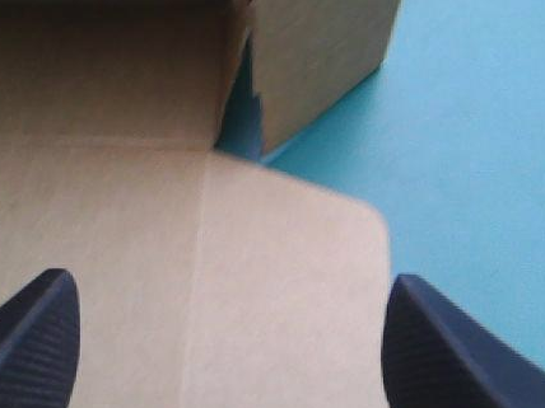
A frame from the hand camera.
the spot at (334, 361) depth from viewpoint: 0.32 metres.
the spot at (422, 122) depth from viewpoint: 0.37 metres.
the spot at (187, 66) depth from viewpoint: 0.38 metres.
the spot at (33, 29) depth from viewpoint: 0.39 metres.
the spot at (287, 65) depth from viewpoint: 0.28 metres.
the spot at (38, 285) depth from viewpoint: 0.11 metres.
